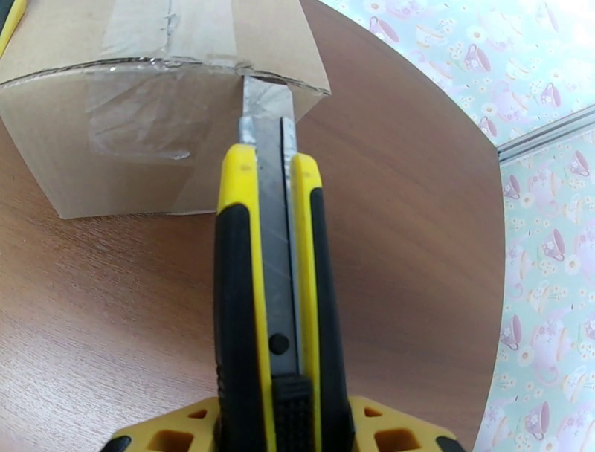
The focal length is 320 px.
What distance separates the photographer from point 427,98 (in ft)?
1.429

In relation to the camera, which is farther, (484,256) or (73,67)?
(484,256)

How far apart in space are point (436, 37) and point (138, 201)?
547 mm

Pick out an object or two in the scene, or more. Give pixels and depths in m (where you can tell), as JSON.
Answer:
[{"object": "yellow-and-black utility knife", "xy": [271, 297], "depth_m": 0.074}, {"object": "clear tape", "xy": [137, 111]}]

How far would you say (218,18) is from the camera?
91 millimetres

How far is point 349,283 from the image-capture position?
0.291 metres

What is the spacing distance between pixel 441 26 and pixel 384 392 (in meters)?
0.568

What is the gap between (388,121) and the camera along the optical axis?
368mm

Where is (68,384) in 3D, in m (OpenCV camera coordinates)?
(-0.162, 0.101, 0.169)

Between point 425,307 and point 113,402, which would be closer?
point 113,402

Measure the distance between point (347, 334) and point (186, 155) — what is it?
214 mm

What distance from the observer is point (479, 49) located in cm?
38.5

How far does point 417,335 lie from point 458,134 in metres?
0.364

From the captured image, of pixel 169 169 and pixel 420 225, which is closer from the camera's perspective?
pixel 169 169

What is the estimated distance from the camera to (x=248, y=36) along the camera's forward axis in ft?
0.308

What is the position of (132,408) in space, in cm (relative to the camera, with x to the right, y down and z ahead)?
(-11.6, 12.0, 18.8)

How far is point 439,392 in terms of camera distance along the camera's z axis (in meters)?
0.326

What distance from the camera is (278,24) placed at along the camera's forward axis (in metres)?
0.103
